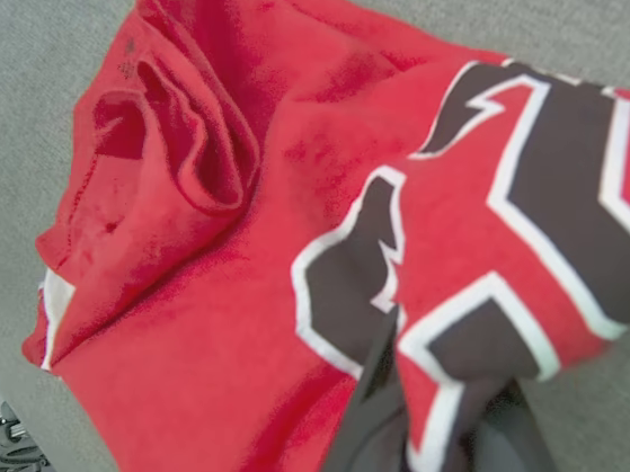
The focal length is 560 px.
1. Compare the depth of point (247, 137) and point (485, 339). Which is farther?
point (247, 137)
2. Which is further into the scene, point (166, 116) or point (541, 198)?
point (166, 116)
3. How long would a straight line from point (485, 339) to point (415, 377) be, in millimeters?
~11 millimeters
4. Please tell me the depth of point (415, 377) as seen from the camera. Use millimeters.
~71 millimeters
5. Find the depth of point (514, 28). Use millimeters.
~166 millimeters
